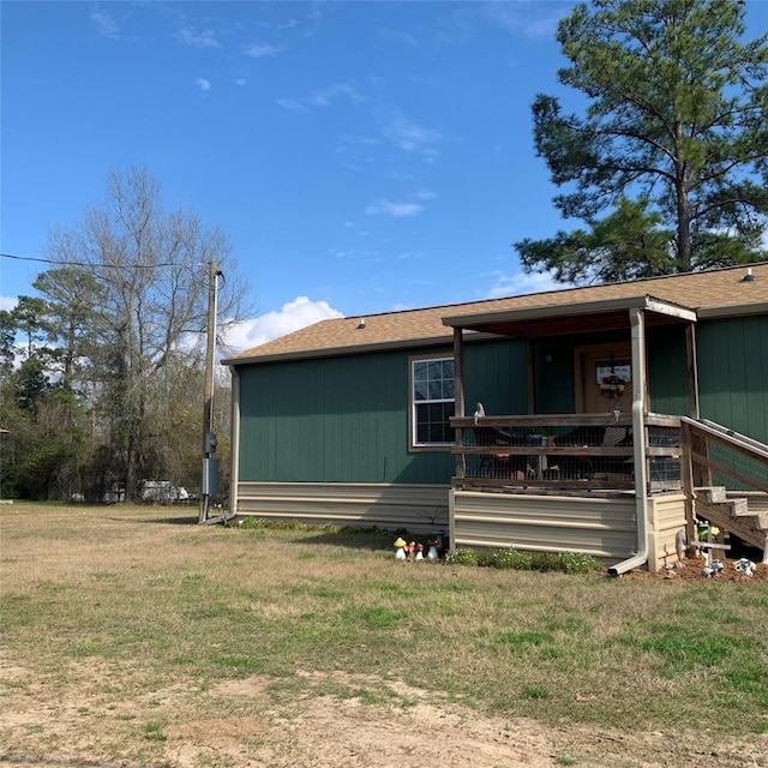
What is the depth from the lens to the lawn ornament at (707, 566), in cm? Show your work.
Opposite edges: (708, 552), (706, 578)
Real size across the line of sight ≈ 25.0 cm
Size in the image = sqrt((708 - 706)^2 + (578 - 552)^2) = 26 px
Focal length ≈ 750 px
Depth = focal length * real size / size in the image = 750 * 25.0 / 26 = 721.2 cm
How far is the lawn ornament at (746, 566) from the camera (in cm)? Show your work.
Opposite edges: (733, 567), (756, 567)
Real size across the line of sight ≈ 22.4 cm
Size in the image = 756 - 733 = 23 px
Depth = focal length * real size / size in the image = 750 * 22.4 / 23 = 730.4 cm
